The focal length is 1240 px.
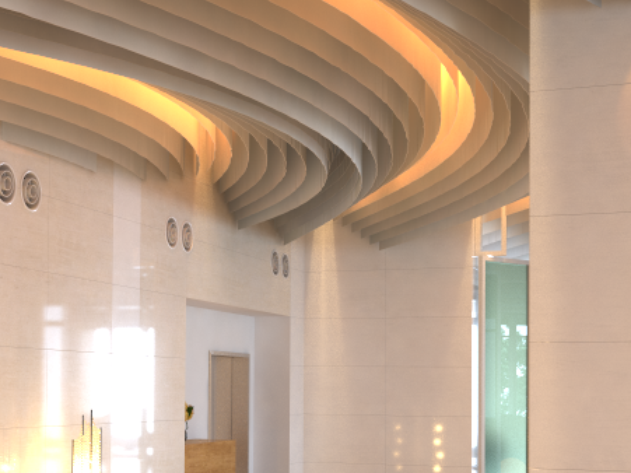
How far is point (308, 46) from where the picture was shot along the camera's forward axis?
791cm

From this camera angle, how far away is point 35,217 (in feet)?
33.4

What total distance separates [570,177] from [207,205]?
7.90 meters

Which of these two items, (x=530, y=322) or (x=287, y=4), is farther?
(x=287, y=4)

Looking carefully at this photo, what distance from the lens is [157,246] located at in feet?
40.9

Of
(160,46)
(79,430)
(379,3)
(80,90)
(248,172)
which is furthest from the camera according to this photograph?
(248,172)

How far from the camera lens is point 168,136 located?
37.9 ft

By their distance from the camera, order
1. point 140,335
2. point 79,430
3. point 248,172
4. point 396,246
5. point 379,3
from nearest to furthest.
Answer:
point 379,3, point 79,430, point 140,335, point 248,172, point 396,246

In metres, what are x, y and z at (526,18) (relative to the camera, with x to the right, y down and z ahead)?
(1.17, -1.21, 7.23)

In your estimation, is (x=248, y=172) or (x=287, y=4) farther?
(x=248, y=172)

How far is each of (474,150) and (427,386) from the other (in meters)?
5.32

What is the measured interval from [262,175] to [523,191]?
2525 millimetres

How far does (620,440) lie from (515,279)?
10.8 meters

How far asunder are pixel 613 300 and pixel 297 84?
3.04 m

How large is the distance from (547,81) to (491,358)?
10353mm

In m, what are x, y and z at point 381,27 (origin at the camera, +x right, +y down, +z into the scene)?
(0.42, -1.35, 8.31)

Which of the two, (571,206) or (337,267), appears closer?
(571,206)

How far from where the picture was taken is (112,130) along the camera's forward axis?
10.6 meters

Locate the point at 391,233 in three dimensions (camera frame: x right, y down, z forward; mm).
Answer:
(951, -33, 16050)

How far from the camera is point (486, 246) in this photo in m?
19.0

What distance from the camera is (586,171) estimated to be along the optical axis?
6278 mm

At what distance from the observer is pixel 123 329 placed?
11670 millimetres

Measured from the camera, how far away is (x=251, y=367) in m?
16.4
